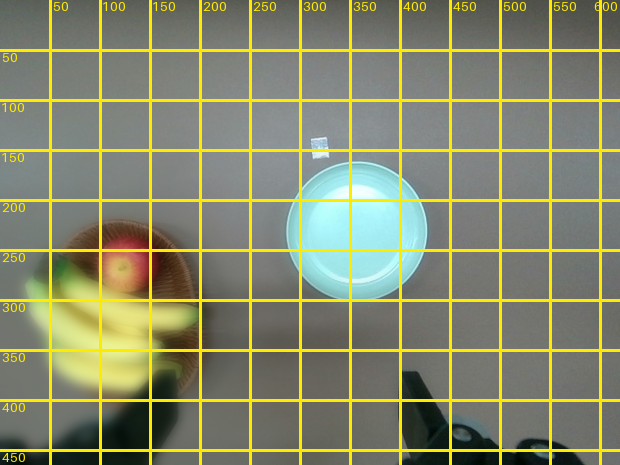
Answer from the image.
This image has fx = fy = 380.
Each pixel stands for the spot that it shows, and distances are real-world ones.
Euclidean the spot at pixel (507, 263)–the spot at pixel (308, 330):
31.1 centimetres
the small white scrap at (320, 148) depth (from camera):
54.2 centimetres
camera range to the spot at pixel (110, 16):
53.2 centimetres
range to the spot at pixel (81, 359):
50.2 centimetres
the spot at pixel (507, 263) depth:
55.2 centimetres
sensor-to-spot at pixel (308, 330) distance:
56.2 centimetres
